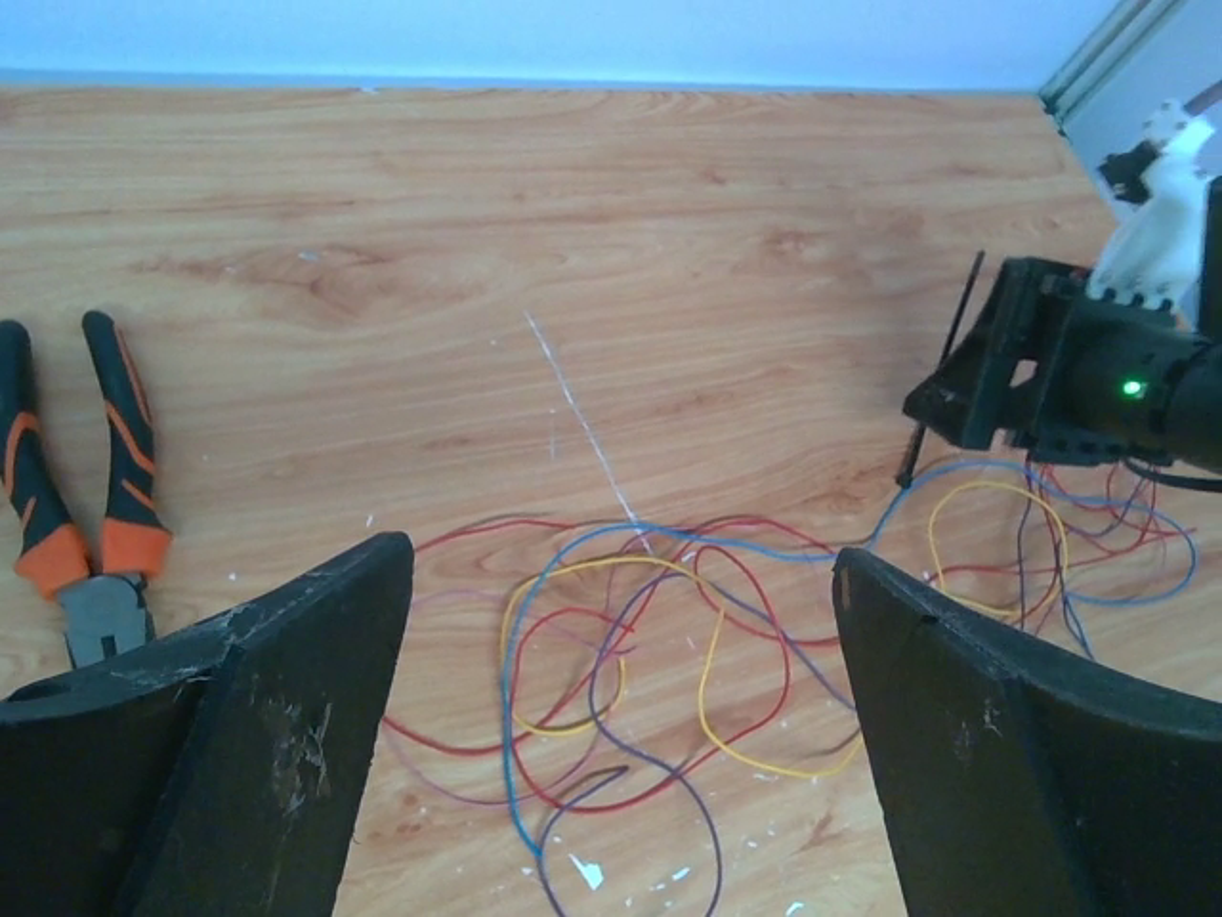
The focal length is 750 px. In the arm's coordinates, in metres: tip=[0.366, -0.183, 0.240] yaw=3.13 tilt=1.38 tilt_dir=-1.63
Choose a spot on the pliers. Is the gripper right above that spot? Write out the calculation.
Pliers: at (104, 602)
Spot straight below the gripper: (502, 732)
Gap right in the image ≈ -0.169 m
Gap up in the image ≈ 0.036 m
Image right, in the arm's axes = (cos(yaw), sin(yaw)) = (cos(3.13), sin(3.13)) = (-1.000, 0.012)
Image up, in the arm's axes = (-sin(yaw), cos(yaw)) = (-0.012, -1.000)
Move = gap right × image right + gap up × image up = -0.169 × (-1.000, 0.012) + 0.036 × (-0.012, -1.000) = (0.169, -0.038) m
Target = tip + move = (0.366, -0.183) + (0.169, -0.038) = (0.535, -0.221) m
Length of the move = √(0.169² + (-0.038)²) = 0.173 m
Lined up (within 0.02 m)? 0.173 ≥ 0.02, so no
